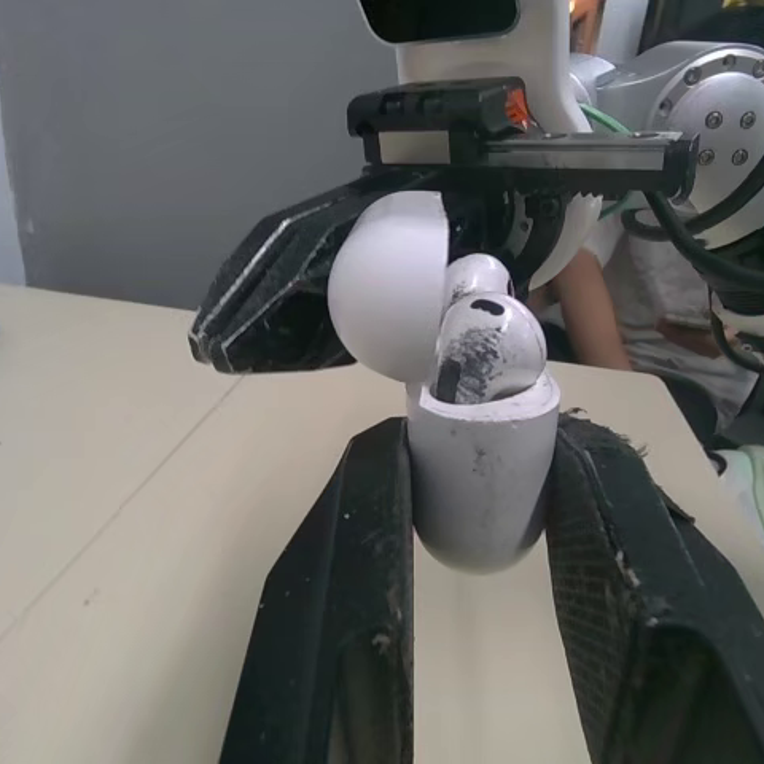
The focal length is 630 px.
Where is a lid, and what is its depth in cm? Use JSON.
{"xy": [385, 287], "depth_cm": 8.1}
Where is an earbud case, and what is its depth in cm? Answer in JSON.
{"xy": [476, 506], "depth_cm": 8.1}
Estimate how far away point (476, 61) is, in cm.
15.5
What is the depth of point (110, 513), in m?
0.345
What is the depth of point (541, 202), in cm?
16.1
